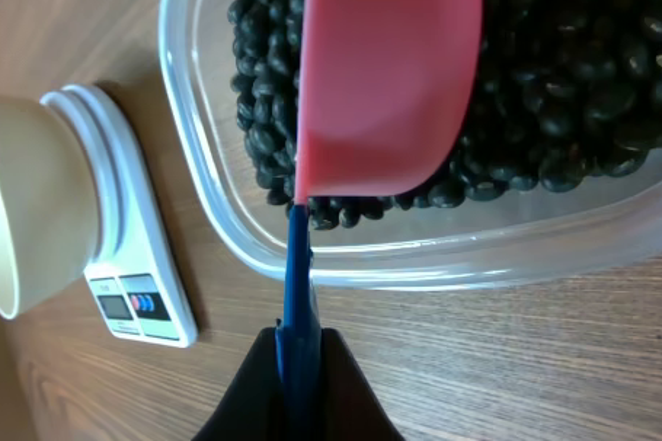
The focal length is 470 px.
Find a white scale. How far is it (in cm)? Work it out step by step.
Pixel: (130, 274)
Opposite edges: (72, 85), (153, 342)
Span in the image = √((153 − 72)² + (342 − 85)²) = 269 px
Physical span ≈ 21.3 cm
Depth = focal length × physical span / span in the image = 470 × 21.3 / 269 = 37.2 cm
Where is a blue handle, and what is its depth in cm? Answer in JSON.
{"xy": [298, 326], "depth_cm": 7.8}
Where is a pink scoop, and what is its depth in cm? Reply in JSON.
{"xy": [392, 18], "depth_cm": 9.9}
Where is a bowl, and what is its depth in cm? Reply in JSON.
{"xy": [534, 236], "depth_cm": 9.6}
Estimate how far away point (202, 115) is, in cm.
17.3
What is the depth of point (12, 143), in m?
0.289
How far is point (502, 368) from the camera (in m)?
0.185
